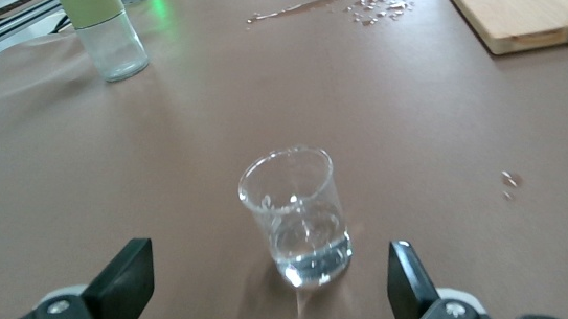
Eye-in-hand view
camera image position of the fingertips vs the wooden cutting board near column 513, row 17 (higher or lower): lower
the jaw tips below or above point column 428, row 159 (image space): below
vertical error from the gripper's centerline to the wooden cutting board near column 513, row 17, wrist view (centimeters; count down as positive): -11.4
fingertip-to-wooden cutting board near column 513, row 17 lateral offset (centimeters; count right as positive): 21.4
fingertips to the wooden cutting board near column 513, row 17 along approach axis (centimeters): 22.9
